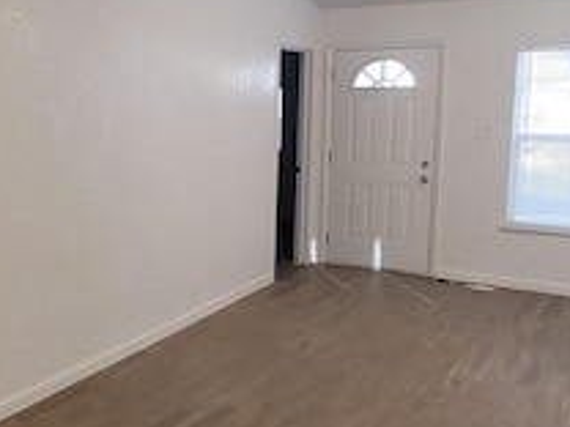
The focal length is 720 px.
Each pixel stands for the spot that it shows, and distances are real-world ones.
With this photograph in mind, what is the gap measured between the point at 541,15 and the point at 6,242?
4.69m

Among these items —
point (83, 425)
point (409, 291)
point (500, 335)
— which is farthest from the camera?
point (409, 291)

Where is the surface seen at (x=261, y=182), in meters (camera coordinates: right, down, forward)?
(-0.23, -0.25, 5.80)

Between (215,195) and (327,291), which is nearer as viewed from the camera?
(215,195)

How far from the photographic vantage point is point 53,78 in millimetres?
3251

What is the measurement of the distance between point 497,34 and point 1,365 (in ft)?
15.7

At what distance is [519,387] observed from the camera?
4198 mm

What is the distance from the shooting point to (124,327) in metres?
4.04

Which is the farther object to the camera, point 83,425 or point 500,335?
point 500,335

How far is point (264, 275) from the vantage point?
19.7 ft

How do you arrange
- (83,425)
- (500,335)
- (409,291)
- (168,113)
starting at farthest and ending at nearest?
(409,291), (500,335), (168,113), (83,425)

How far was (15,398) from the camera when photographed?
320cm

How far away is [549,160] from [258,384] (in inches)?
139

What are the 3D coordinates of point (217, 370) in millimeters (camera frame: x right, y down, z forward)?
(-395, 868, 4030)

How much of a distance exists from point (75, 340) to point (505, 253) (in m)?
4.02

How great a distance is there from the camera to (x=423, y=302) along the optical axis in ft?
19.2

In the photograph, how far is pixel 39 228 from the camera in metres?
3.27

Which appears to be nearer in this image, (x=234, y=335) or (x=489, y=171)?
(x=234, y=335)

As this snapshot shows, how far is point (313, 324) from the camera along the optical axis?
16.6 feet

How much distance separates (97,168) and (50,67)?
0.63m

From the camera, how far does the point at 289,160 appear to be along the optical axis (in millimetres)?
7198

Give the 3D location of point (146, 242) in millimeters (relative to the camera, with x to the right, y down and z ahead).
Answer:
(-826, 170, 4183)

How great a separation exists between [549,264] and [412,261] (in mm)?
1018
